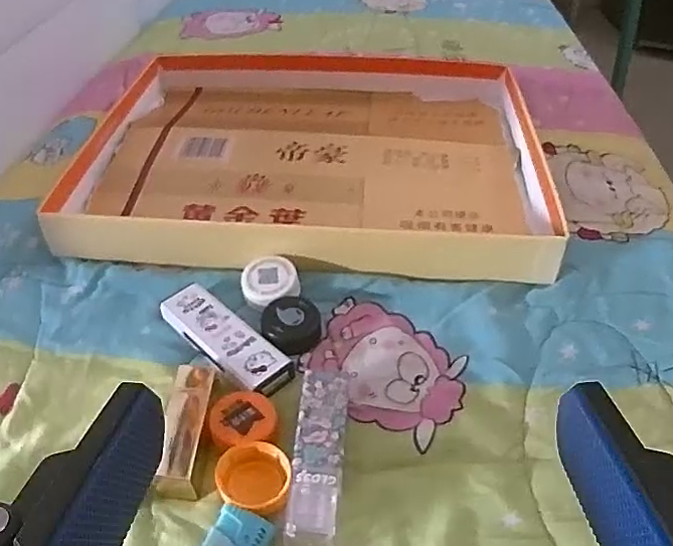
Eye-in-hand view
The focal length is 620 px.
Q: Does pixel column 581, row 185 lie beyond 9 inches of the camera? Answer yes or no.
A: yes
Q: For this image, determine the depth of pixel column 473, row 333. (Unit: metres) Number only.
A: 0.309
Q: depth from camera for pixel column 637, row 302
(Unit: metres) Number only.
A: 0.323
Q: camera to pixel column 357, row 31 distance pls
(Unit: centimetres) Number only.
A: 62.2
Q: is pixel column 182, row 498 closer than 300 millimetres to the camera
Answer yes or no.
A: yes
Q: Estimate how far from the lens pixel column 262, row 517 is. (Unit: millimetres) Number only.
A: 231
